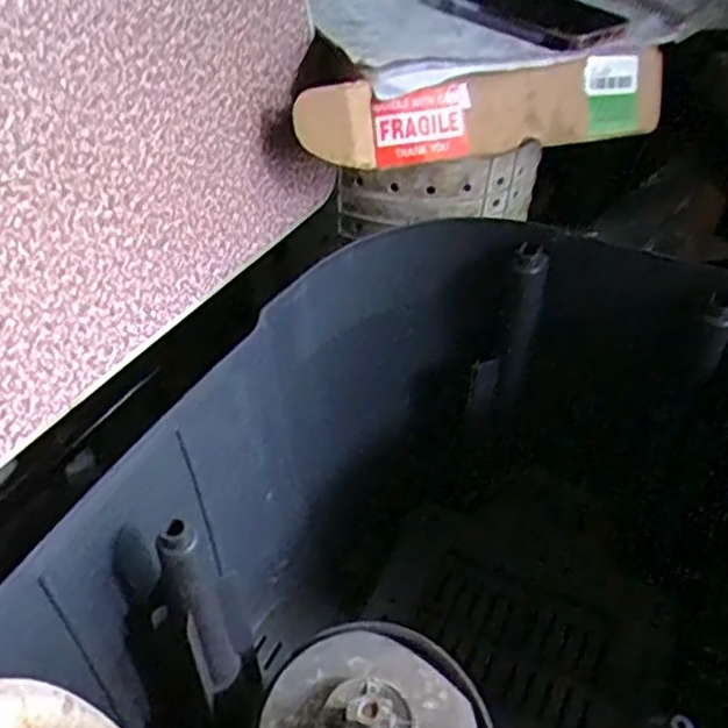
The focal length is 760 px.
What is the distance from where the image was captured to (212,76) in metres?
0.514

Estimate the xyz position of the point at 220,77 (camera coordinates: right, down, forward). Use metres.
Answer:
(-0.099, -0.197, 0.521)

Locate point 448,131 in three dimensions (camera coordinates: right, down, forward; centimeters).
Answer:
(6.5, -17.9, 58.5)

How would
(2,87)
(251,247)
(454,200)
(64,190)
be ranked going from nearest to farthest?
1. (2,87)
2. (64,190)
3. (251,247)
4. (454,200)

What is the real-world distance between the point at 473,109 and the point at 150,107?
0.248 metres

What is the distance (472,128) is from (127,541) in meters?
0.399

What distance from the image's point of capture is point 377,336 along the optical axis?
703 mm

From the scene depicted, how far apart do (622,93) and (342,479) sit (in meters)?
0.426

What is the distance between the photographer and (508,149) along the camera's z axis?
61.1cm

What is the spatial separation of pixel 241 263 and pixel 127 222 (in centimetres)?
11.7

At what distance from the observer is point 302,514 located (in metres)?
0.693

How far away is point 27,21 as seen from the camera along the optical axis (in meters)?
0.396

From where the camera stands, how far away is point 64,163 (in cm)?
43.3

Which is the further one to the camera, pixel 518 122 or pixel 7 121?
pixel 518 122

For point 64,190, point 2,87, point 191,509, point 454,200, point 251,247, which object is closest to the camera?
point 2,87

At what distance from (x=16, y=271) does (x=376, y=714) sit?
0.329 meters

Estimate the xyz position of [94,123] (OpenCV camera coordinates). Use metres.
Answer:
(-0.157, -0.140, 0.443)

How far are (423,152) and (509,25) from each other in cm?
13.9

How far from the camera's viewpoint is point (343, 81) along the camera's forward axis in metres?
0.550

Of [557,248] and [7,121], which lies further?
[557,248]

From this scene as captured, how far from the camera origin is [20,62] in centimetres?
39.6

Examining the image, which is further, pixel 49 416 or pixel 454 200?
pixel 454 200

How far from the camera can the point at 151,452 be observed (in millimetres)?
452
